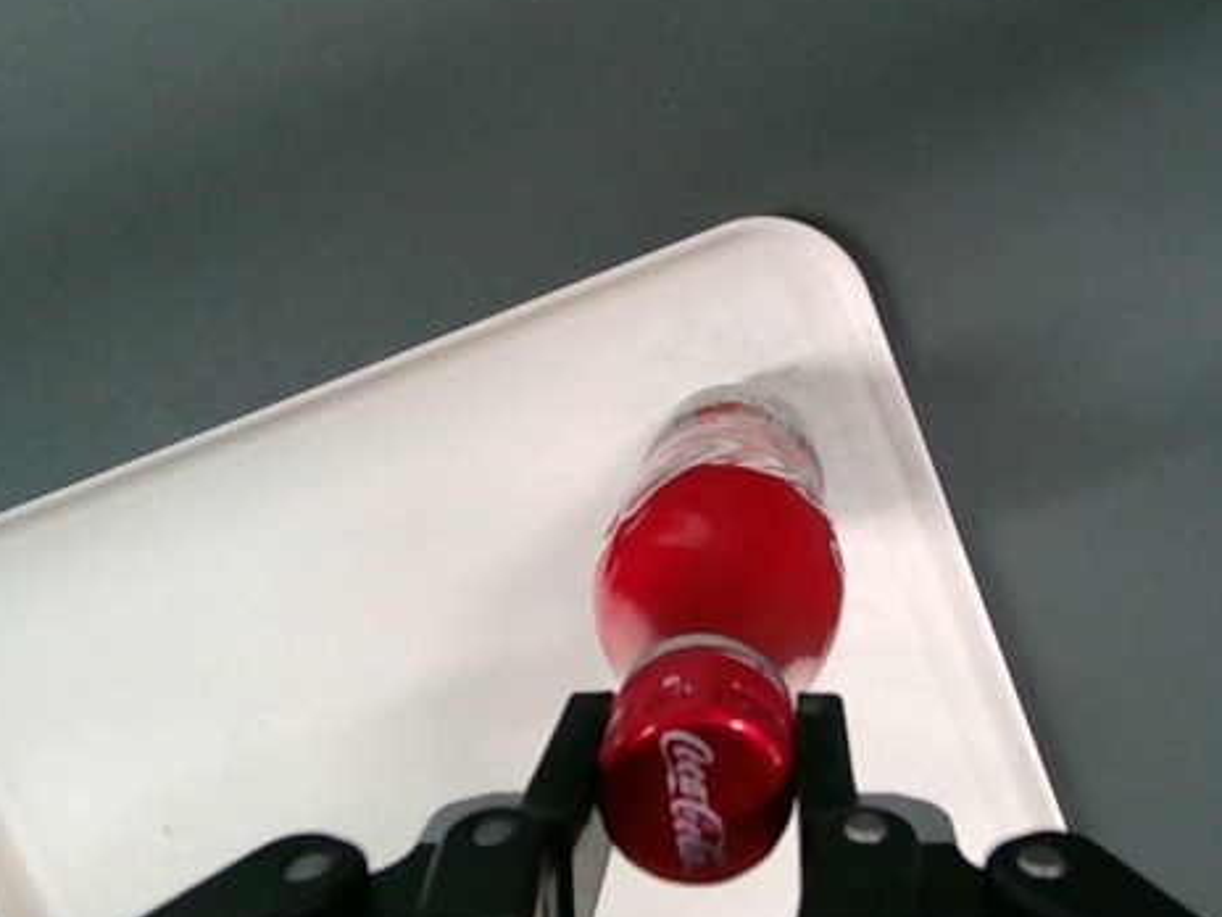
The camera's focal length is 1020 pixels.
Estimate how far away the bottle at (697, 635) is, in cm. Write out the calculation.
Real span: about 4.2 cm
Edge pixels: (601, 635), (833, 635)
Span in the image = 833 - 601 = 232 px
Depth = focal length * real span / span in the image = 1020 * 4.2 / 232 = 18.5 cm
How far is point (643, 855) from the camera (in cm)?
13.0
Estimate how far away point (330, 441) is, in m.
0.335
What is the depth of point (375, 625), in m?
0.343
